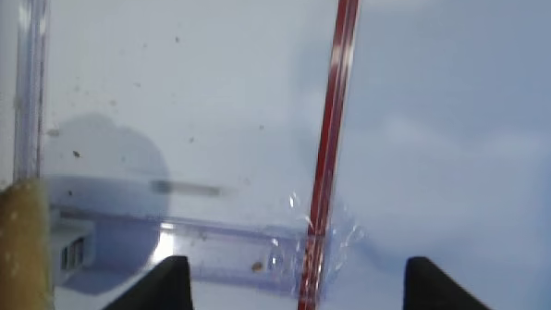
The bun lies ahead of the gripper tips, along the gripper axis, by 2.2 in.
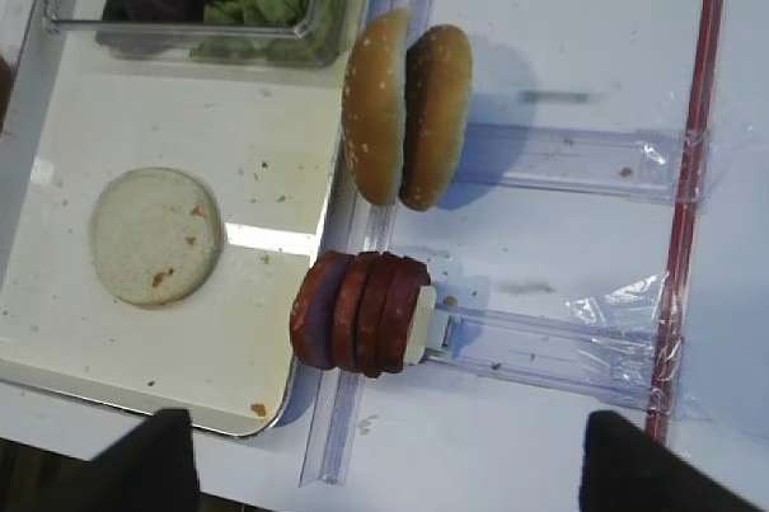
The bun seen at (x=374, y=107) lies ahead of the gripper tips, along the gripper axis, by 7.3 in.
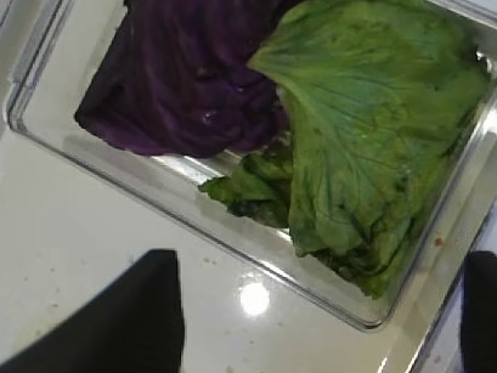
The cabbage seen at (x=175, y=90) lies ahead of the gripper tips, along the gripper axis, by 6.2 in.
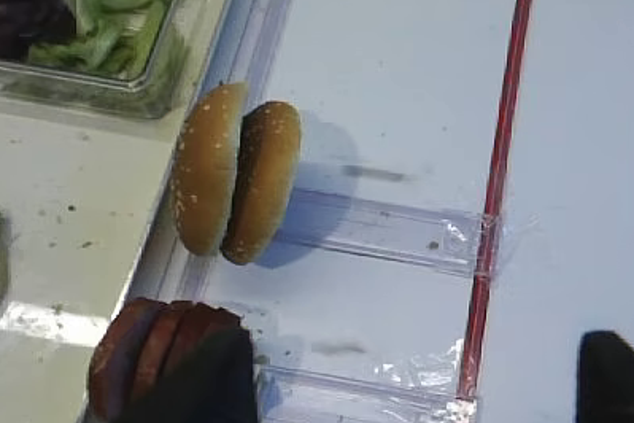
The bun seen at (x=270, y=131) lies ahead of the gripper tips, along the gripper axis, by 11.3 in.
